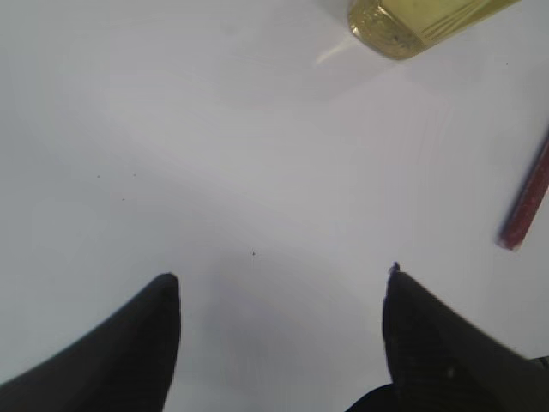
1. Which has the larger depth value, the point at (x=251, y=308) or the point at (x=400, y=346)? Answer in JSON.
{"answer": "point at (x=251, y=308)"}
2. Checking: how far is the point at (x=99, y=236) from the point at (x=431, y=112)? Give it in centimeters. Answer in JSON.
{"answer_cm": 25.0}
3. Of the point at (x=99, y=236) and the point at (x=515, y=239), which has the smaller depth? Answer in JSON.
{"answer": "point at (x=99, y=236)"}
4. Estimate how far from the lens the point at (x=165, y=227) is. Give it in centimeters. Answer in JSON.
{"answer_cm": 28.4}
5. If I drew a straight line from the point at (x=515, y=239) to the point at (x=375, y=198), how long would it be? Give it in centimeters. Answer in JSON.
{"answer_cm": 11.5}
6. how far away is the point at (x=400, y=346) from the point at (x=251, y=308)
Give it in centimeters. Answer in JSON.
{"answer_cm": 20.2}
7. What distance separates the point at (x=431, y=112) from the camera? Give it in centimeters. Answer in JSON.
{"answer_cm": 31.4}
